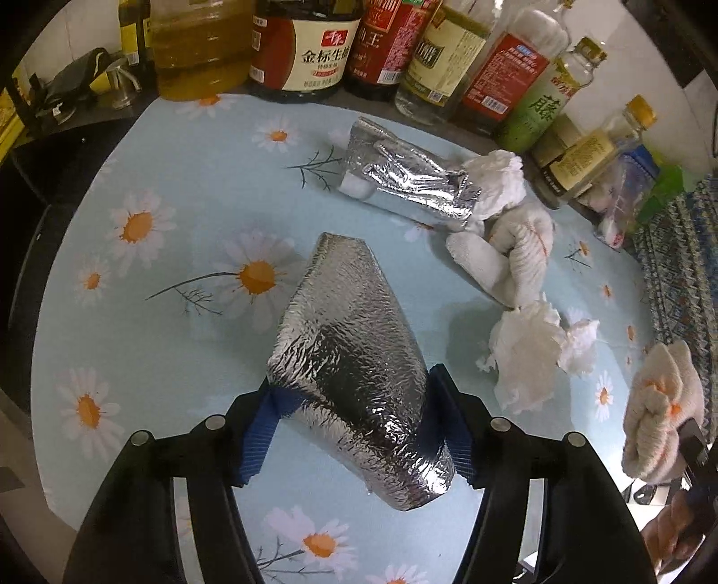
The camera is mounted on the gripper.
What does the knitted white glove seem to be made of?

Knitted fabric, perhaps cotton

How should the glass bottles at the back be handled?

Grip gently and keep upright

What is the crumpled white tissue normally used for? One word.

Wiping

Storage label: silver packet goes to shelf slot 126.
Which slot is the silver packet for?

The silver packet goes to shelf slot 126.

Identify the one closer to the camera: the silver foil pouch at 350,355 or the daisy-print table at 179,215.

the silver foil pouch

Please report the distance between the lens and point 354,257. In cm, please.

roughly 10.7 cm

